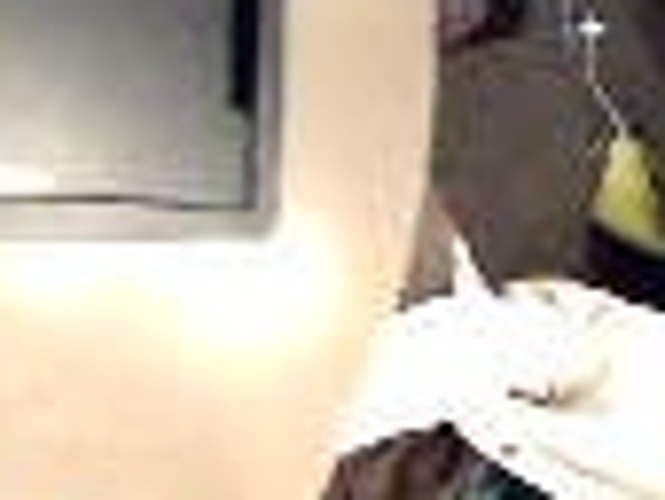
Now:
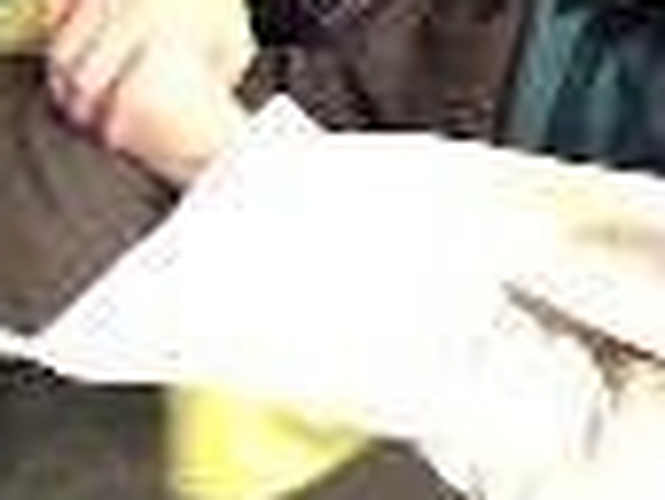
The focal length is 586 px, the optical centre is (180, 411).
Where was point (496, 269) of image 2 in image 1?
out of view
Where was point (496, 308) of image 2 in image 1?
out of view
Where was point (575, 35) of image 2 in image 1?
out of view
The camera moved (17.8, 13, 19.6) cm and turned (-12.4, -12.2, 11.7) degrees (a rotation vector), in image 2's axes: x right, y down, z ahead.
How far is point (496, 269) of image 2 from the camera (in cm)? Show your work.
In image 1: out of view, so can't triangulate
Depth: about 27.8 cm
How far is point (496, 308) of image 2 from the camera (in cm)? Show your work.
In image 1: out of view, so can't triangulate
Depth: about 28.8 cm
